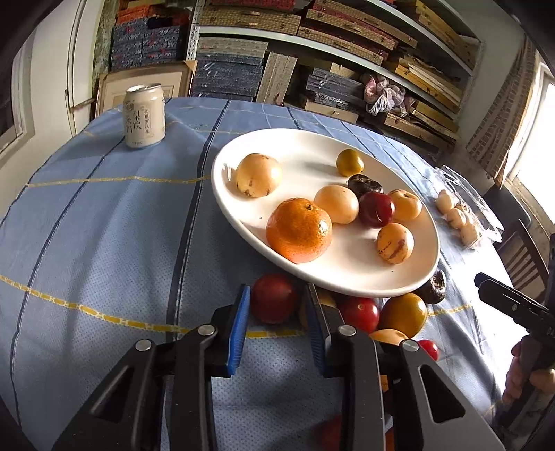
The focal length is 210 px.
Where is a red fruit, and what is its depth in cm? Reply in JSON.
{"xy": [274, 303], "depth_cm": 11.9}
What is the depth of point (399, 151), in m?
0.525
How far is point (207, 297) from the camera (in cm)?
13.6
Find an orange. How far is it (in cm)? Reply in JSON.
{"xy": [298, 235], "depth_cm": 13.5}
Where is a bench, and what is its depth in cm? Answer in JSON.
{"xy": [104, 243], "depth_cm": 13.9}
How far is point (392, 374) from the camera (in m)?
0.061
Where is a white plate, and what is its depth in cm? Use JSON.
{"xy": [312, 156], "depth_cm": 28.7}
